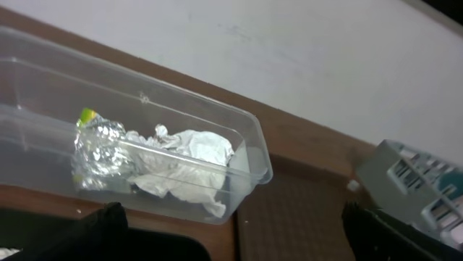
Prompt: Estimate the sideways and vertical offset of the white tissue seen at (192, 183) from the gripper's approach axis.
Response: left: 0.040 m / down: 0.077 m

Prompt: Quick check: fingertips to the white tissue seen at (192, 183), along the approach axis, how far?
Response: about 0.115 m

